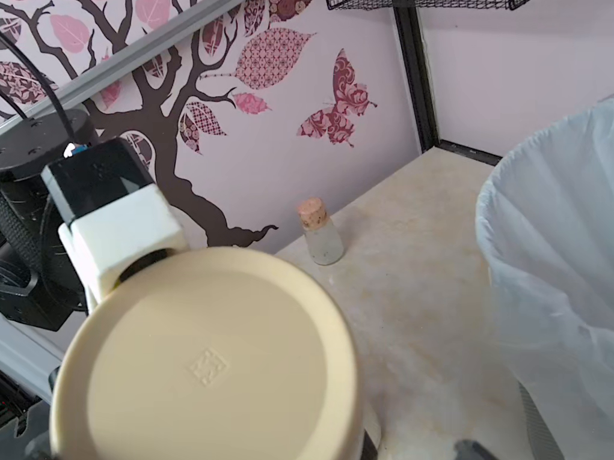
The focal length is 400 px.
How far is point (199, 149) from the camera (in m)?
0.770
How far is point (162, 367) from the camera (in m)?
0.105
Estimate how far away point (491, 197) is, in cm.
30.1
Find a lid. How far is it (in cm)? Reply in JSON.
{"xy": [207, 424], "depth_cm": 9.4}
